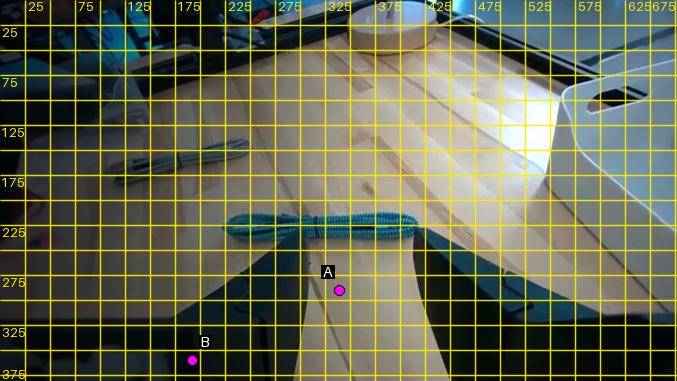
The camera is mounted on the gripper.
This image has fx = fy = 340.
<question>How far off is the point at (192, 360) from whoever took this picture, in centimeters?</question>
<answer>3.5</answer>
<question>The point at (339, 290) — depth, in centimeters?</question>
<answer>26.4</answer>
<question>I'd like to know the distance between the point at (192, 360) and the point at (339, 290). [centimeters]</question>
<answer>23.7</answer>
